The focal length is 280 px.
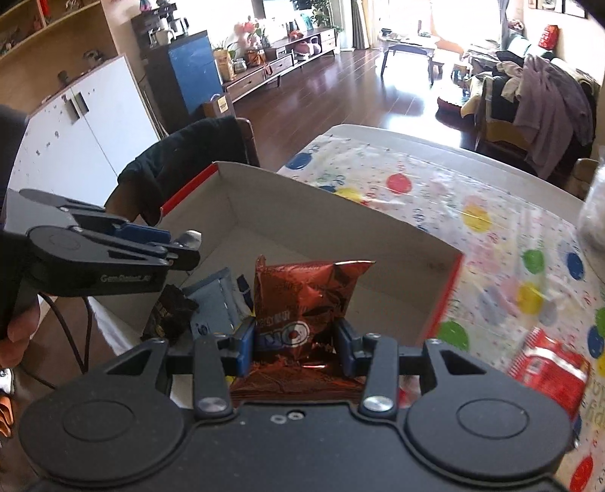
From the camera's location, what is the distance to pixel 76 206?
16.8 cm

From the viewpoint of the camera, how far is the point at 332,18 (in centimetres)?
309.7

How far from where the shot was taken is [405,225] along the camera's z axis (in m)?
0.214

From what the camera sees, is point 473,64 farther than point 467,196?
Yes

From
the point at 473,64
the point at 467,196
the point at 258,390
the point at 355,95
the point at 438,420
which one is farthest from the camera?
the point at 355,95

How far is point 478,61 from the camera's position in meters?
1.540

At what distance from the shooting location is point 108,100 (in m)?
1.223

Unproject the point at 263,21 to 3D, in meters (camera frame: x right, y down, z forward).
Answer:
(-0.379, -2.667, 2.333)

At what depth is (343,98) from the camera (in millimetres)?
2374

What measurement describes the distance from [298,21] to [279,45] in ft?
3.388

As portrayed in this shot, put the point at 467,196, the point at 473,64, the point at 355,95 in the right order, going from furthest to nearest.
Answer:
the point at 355,95 → the point at 473,64 → the point at 467,196

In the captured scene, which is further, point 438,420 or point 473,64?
point 473,64

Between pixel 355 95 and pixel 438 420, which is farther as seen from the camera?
pixel 355 95

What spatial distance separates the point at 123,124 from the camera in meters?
1.391

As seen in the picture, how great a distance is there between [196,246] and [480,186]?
1.407 ft

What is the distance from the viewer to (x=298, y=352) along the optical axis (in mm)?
116

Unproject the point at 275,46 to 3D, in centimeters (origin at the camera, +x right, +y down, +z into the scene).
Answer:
(-23.4, -226.8, 239.2)

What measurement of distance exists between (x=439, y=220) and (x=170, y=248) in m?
0.333

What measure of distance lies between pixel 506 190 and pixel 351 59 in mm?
4071

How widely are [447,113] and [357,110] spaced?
0.797m

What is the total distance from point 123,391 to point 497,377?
0.098 m

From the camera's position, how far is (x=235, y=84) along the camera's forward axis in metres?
2.085

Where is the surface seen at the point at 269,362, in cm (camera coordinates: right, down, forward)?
(-1.2, 4.5, 11.5)
